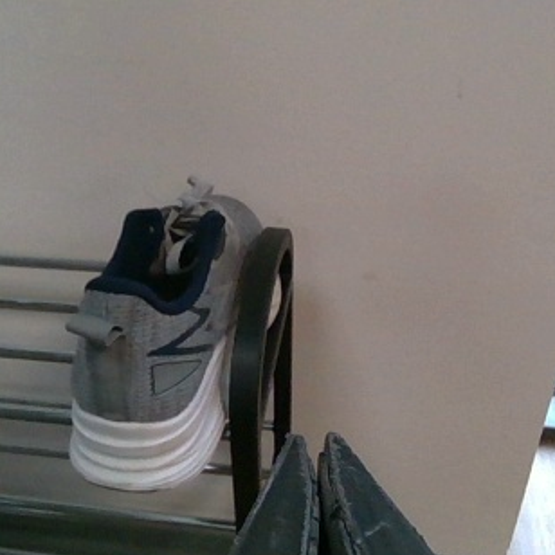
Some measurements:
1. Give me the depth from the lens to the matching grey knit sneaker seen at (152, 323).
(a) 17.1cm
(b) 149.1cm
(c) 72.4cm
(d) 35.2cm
(d)
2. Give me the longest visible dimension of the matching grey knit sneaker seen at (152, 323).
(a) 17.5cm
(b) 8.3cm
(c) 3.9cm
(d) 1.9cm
(a)
